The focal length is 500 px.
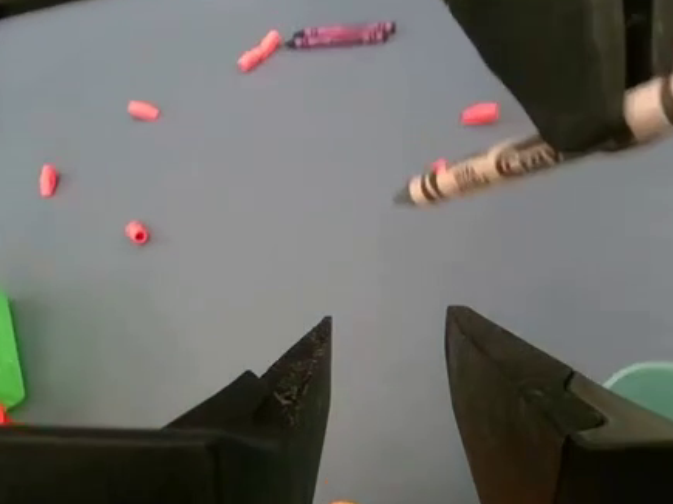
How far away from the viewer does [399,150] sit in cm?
36.5

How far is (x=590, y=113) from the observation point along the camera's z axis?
0.081 metres

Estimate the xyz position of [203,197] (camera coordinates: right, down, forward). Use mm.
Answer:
(-101, -42, 380)

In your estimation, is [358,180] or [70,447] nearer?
[70,447]

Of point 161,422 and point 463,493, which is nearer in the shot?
point 463,493

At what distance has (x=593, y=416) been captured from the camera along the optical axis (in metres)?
0.063

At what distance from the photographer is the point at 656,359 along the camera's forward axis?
0.263 m

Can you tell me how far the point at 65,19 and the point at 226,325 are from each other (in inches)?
17.38

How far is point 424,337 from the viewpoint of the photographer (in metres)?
0.294

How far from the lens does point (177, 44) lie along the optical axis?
1.582 ft

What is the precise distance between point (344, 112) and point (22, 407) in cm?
30.7

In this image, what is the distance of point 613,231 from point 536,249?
0.047 meters

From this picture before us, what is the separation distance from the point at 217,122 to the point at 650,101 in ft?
1.250

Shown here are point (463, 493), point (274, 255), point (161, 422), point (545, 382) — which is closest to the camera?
point (545, 382)

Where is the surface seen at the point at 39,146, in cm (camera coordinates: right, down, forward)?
(-27.0, -9.6, 44.9)

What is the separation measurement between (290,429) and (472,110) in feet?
1.119

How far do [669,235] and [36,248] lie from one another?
441 mm

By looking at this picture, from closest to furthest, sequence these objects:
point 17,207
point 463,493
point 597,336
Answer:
1. point 463,493
2. point 597,336
3. point 17,207

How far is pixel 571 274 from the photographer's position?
0.969 feet

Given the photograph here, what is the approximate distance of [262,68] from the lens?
1.440 feet

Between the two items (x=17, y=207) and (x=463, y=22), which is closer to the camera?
(x=463, y=22)

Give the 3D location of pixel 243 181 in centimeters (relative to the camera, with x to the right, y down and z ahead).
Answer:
(-7.1, -5.3, 37.9)

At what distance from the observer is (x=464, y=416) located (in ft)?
0.308
